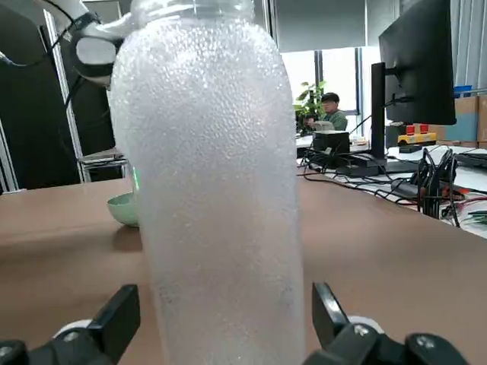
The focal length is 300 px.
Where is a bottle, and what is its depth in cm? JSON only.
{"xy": [221, 190], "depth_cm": 12.1}
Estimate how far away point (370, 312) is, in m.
0.279
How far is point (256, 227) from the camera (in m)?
0.127
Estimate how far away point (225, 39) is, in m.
0.114
